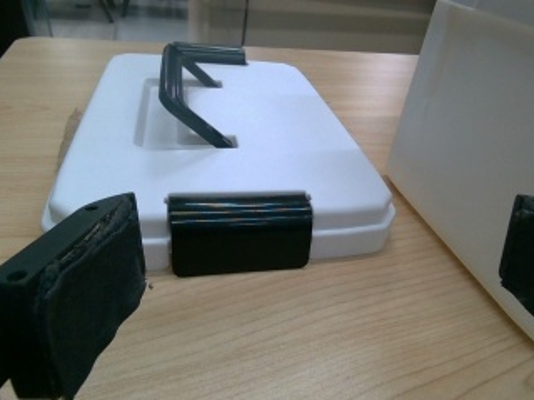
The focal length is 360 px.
[request] I'm wondering how far the black latch at pixel (x=239, y=232) is from the white lid at pixel (x=264, y=125).
a. 0.099 meters b. 0.020 meters c. 0.045 meters
[reply] a
[request] What's the z-distance of the white lid at pixel (x=264, y=125) from the camera?
a. 0.242 meters b. 0.100 meters c. 0.155 meters d. 0.376 meters
[reply] a
[request] The length of the black latch at pixel (x=239, y=232) is what?
a. 0.033 meters b. 0.008 meters c. 0.065 meters d. 0.017 meters
[reply] c
